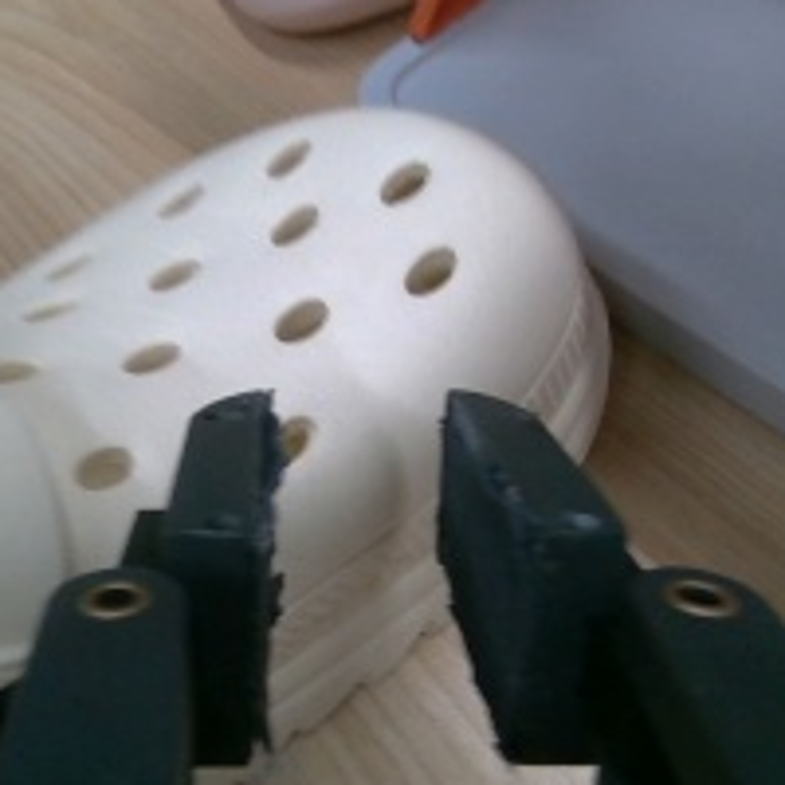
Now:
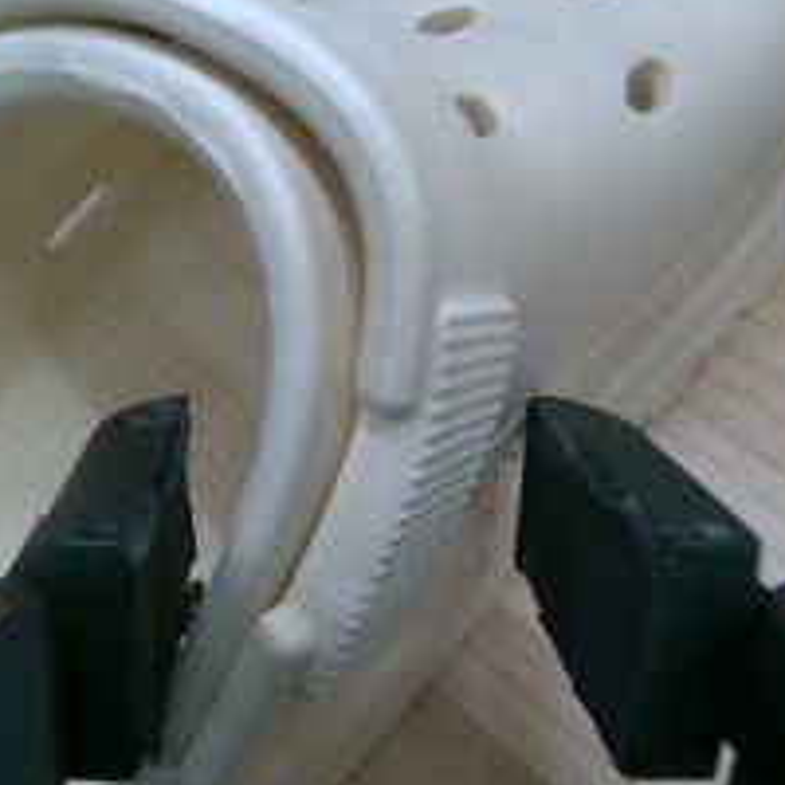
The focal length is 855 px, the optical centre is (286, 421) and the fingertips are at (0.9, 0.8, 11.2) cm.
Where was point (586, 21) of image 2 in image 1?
[266, 374]
